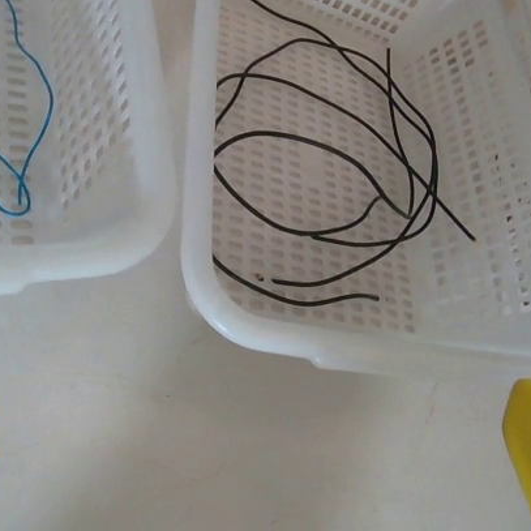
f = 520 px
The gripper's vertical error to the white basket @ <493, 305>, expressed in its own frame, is 135mm down.
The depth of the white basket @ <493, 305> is 351mm.
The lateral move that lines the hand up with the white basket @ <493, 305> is 172mm right.
